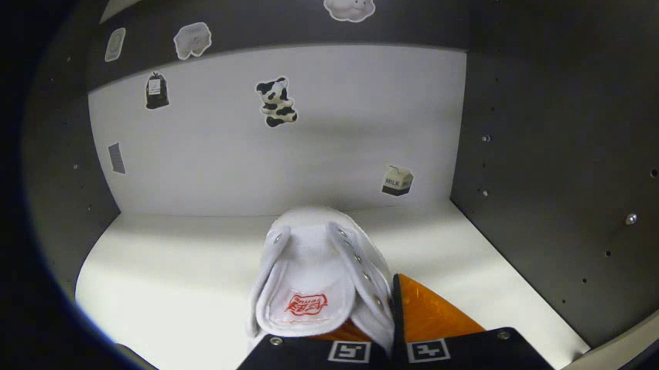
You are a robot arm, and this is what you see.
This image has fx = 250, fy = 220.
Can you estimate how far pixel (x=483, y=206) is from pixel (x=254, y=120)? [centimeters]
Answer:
26.1 centimeters
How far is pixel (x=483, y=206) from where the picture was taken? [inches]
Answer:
9.0 inches
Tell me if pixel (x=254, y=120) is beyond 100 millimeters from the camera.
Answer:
yes
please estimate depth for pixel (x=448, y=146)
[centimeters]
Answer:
26.5 centimeters
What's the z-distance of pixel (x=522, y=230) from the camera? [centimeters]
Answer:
16.2 centimeters
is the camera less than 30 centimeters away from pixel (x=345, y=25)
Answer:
yes
